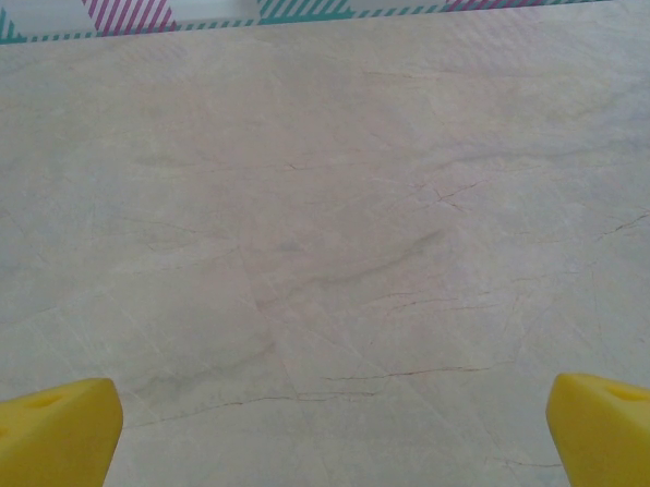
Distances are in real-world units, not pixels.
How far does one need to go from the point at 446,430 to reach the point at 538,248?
0.314 feet

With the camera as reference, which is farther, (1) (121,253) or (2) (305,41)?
(2) (305,41)

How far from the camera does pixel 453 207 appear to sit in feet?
0.717

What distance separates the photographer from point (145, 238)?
0.230 meters

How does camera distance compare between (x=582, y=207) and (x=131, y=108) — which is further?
(x=131, y=108)

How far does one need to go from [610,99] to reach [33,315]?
1.128 feet

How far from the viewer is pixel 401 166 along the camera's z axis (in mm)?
243

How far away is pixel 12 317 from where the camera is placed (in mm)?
206

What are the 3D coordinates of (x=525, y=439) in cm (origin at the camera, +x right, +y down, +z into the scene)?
(7.0, 6.8, 14.8)

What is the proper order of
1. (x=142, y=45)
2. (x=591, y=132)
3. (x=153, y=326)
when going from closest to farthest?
1. (x=153, y=326)
2. (x=591, y=132)
3. (x=142, y=45)

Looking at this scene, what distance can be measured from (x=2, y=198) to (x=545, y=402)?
0.314m

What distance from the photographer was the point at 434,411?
0.517 ft

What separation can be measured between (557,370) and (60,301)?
224 mm

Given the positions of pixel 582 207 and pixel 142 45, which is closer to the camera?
pixel 582 207

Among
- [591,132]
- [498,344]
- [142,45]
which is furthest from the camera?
[142,45]

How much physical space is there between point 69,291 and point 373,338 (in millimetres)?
152

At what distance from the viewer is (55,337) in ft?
0.645

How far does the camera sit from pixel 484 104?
27.1 cm

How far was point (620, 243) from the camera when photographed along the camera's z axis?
0.636 ft

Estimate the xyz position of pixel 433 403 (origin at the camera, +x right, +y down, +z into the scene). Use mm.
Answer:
(40, 60, 159)

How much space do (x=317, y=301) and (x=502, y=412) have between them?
8.5cm

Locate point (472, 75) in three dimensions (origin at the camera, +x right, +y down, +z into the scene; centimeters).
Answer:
(10.2, -11.6, 29.3)

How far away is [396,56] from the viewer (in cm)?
32.0
